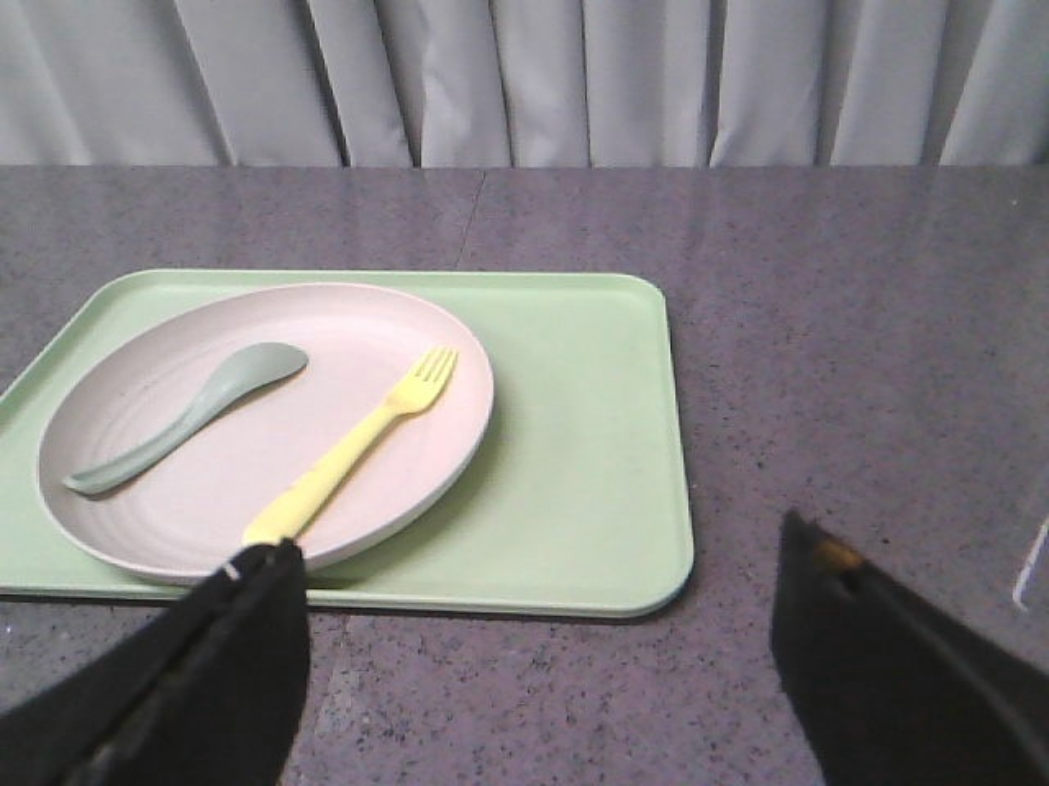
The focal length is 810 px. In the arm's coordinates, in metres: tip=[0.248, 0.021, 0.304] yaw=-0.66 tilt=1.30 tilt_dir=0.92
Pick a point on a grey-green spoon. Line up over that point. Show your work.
Grey-green spoon: at (253, 367)
Spot straight below the gripper: below the picture
Gap right in the picture: about -0.167 m
Gap up in the picture: about 0.300 m
Picture right, in the arm's axes = (cos(yaw), sin(yaw)) = (cos(-0.66), sin(-0.66)) = (0.790, -0.613)
Picture up, in the arm's axes = (-sin(yaw), cos(yaw)) = (0.613, 0.790)
Move = gap right * picture right + gap up * picture up = -0.167 * (0.790, -0.613) + 0.300 * (0.613, 0.790) = (0.052, 0.339) m
Goal = tip + move = (0.248, 0.021) + (0.052, 0.339) = (0.300, 0.360) m
Distance to move = sqrt(0.052^2 + 0.339^2) = 0.343 m
Lined up before the move (within 0.02 m)? 0.343 >= 0.02, so no
